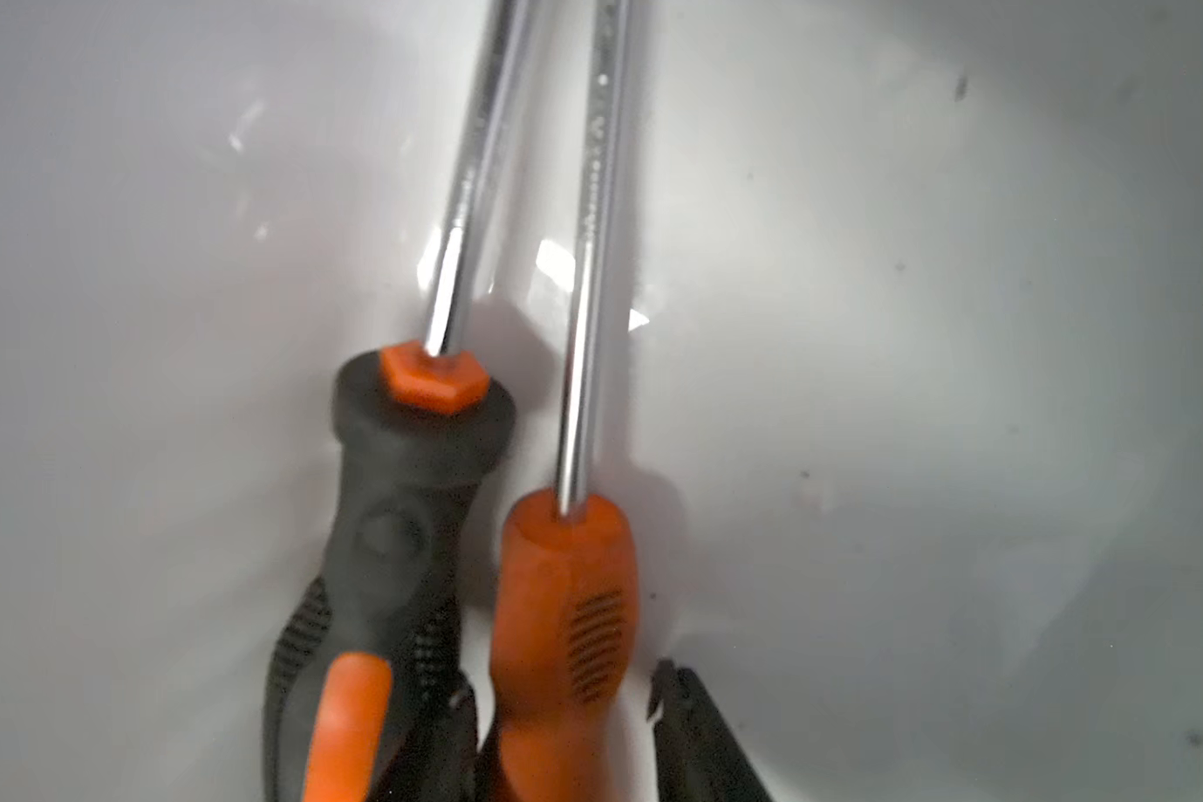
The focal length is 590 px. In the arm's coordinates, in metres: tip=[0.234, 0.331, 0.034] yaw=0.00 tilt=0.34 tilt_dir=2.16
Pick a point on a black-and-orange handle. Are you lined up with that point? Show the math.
Black-and-orange handle: at (393, 556)
Where the gripper would land: (563, 713)
Offset right in the image ≈ -0.022 m
Offset up in the image ≈ 0.030 m
Image right, in the arm's axes = (cos(yaw), sin(yaw)) = (cos(0.00), sin(0.00)) = (1.000, 0.000)
Image up, in the arm's axes = (-sin(yaw), cos(yaw)) = (0.000, 1.000)
Move = offset right · image right + offset up · image up = -0.022 · (1.000, 0.000) + 0.030 · (0.000, 1.000) = (-0.022, 0.030) m
New position = tip + move = (0.234, 0.331) + (-0.022, 0.030) = (0.212, 0.361) m
Distance to move = √((-0.022)² + 0.030²) = 0.037 m
Lined up (within 0.02 m)? 0.037 ≥ 0.02, so no
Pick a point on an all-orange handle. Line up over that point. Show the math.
All-orange handle: at (564, 635)
Where the gripper would land: (563, 713)
Offset right in the image ≈ 0.002 m
Offset up in the image ≈ 0.019 m
Image right, in the arm's axes = (cos(yaw), sin(yaw)) = (cos(0.00), sin(0.00)) = (1.000, 0.000)
Image up, in the arm's axes = (-sin(yaw), cos(yaw)) = (0.000, 1.000)
Move = offset right · image right + offset up · image up = 0.002 · (1.000, 0.000) + 0.019 · (0.000, 1.000) = (0.002, 0.019) m
New position = tip + move = (0.234, 0.331) + (0.002, 0.019) = (0.236, 0.350) m
Distance to move = √(0.002² + 0.019²) = 0.019 m
Lined up before the move (within 0.02 m)? 0.019 < 0.02, so yes
